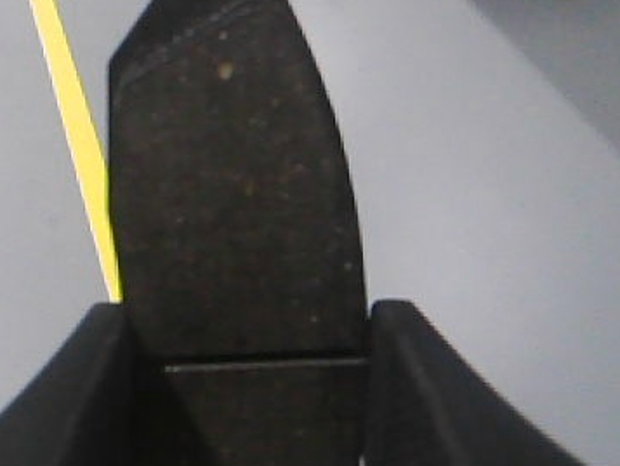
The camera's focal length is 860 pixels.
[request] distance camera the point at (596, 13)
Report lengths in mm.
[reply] ~2141 millimetres
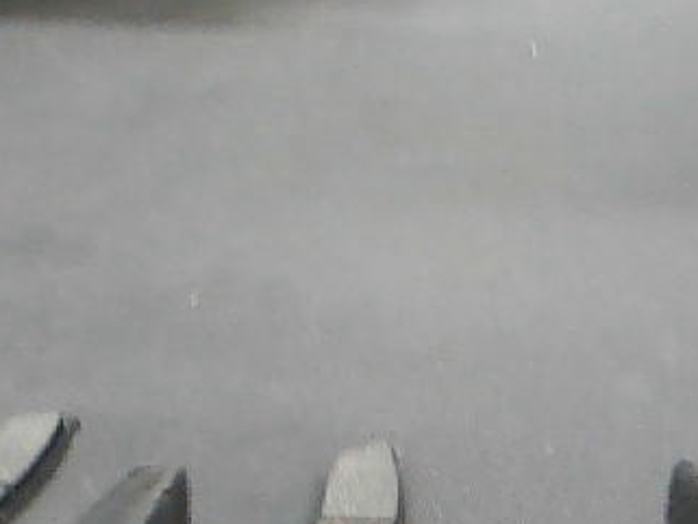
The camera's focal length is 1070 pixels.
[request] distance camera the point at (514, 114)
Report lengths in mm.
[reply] ~816 millimetres
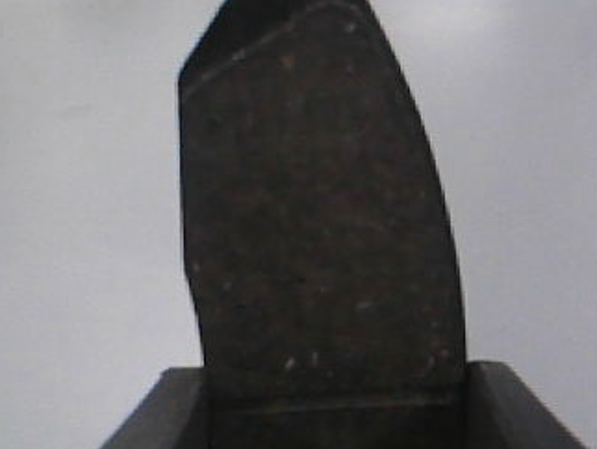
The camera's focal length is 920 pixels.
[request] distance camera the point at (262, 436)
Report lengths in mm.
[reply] ~126 millimetres
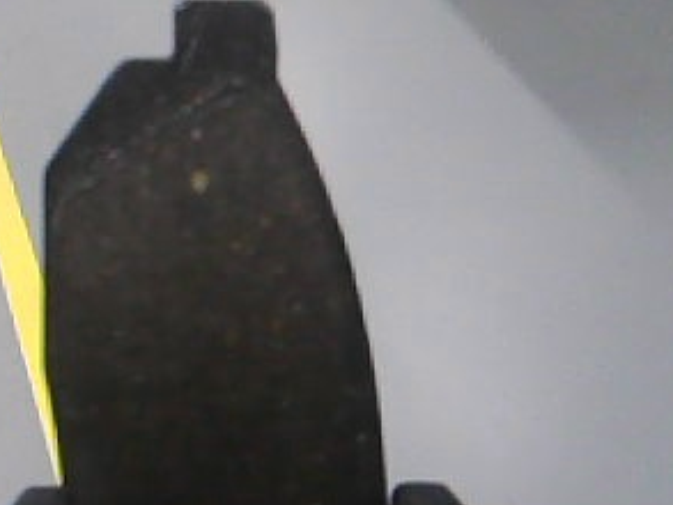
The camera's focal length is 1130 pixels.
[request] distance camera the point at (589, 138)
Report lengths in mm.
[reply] ~2056 millimetres
